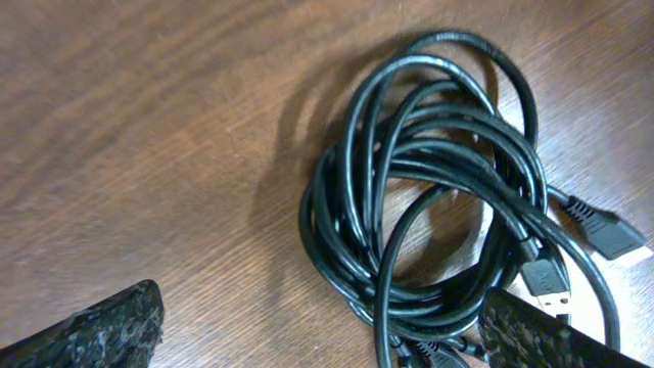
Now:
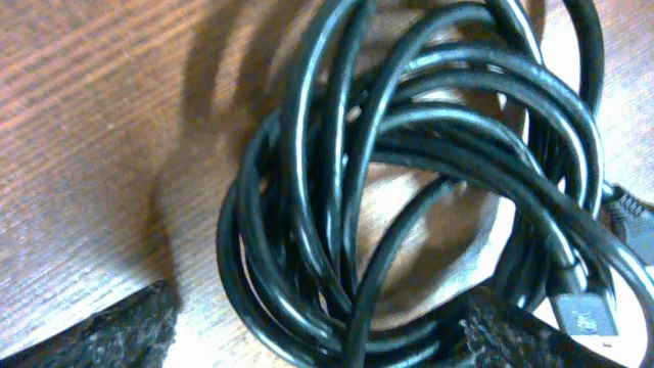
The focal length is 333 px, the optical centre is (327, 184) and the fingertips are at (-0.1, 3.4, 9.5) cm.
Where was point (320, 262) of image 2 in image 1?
[360, 232]
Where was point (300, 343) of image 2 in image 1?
[349, 284]
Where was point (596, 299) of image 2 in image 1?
[546, 263]
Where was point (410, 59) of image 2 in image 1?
[409, 112]
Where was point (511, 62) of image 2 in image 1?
[475, 113]
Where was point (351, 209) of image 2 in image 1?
[377, 201]
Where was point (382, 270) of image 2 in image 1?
[398, 241]
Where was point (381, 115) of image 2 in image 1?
[393, 145]
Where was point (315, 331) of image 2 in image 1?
[358, 275]
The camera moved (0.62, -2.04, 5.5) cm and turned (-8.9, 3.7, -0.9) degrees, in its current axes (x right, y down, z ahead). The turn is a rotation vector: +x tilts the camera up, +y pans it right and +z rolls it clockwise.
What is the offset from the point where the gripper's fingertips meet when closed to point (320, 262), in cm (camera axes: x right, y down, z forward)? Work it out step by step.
Match in image 1: (360, 232)
Lens distortion: small
Corrected for the turn = (360, 232) rotated by (8.9, -3.7, 0.9) degrees = (338, 180)
Disparity in y = 180 − 262 = -82 px
Pixels from centre = 180 − 184 = -4 px
Depth = (focal length × move down − pixels from centre × move ahead) / disparity = (333 × (-2.04) − (-4) × 5.5) / (-82) = (-679.32 − (-22)) / (-82) = -657.32 / (-82) = 8.0 cm
Right of the camera = (x − centre x) × depth / focal length = (320 − 327) × 8.0 / 333 = -0.2 cm
Down from the camera = (y − centre y) × depth / focal length = (262 − 184) × 8.0 / 333 = 1.9 cm
Offset = (right, down, depth) − fingertips = (-0.2, 1.9, 8.0) − (-0.1, 3.4, 9.5) = (-0.1, -1.5, -1.5) cm
Would closing now pinch that exact spot? no
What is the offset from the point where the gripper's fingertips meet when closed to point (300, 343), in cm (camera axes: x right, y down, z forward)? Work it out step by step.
Match in image 1: (349, 284)
Lens distortion: small
Corrected for the turn = (349, 284) rotated by (8.9, -3.7, 0.9) degrees = (326, 230)
Disparity in y = 230 − 343 = -113 px
Pixels from centre = 230 − 184 = 46 px
Depth = (focal length × move down − pixels from centre × move ahead) / disparity = (333 × (-2.04) − 46 × 5.5) / (-113) = (-679.32 − 253) / (-113) = -932.32 / (-113) = 8.3 cm
Right of the camera = (x − centre x) × depth / focal length = (300 − 327) × 8.3 / 333 = -0.7 cm
Down from the camera = (y − centre y) × depth / focal length = (343 − 184) × 8.3 / 333 = 4.0 cm
Offset = (right, down, depth) − fingertips = (-0.7, 4.0, 8.3) − (-0.1, 3.4, 9.5) = (-0.6, 0.6, -1.2) cm
Would closing now pinch that exact spot? yes
